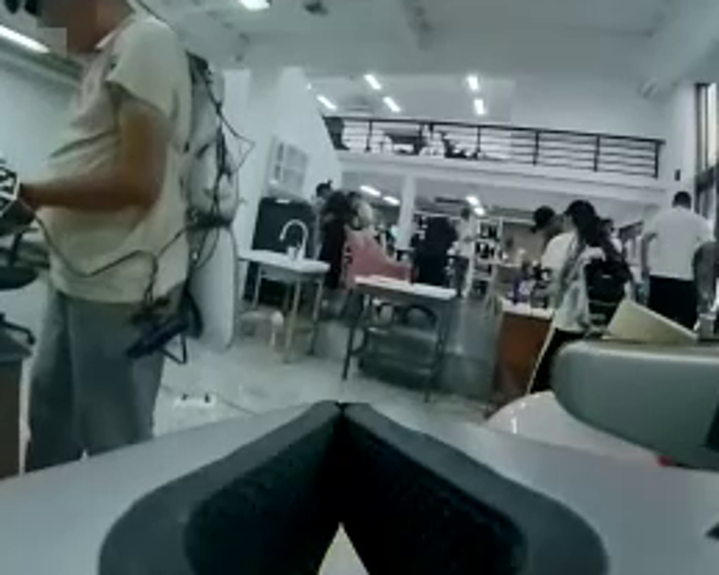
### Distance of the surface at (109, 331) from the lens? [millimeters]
849

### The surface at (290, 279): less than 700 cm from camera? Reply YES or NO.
YES

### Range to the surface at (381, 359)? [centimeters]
324.3

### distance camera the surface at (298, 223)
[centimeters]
342.3

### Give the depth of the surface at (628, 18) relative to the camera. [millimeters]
2236

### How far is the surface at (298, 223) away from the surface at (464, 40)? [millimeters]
2060

